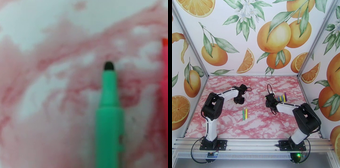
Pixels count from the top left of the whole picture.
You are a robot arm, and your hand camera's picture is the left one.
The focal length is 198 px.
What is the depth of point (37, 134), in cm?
11.0
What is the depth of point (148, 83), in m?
0.110
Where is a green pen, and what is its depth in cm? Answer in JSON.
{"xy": [109, 151], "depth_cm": 9.4}
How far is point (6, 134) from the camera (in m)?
0.111
